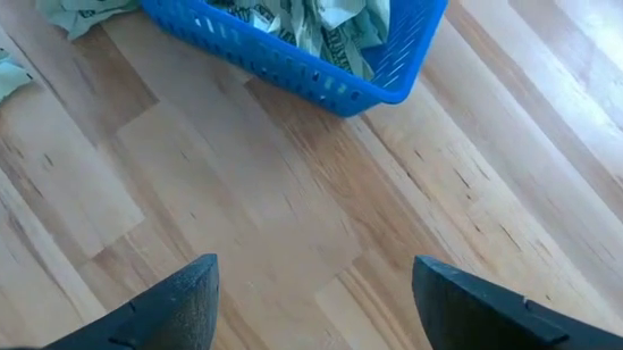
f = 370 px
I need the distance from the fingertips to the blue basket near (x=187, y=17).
137 mm
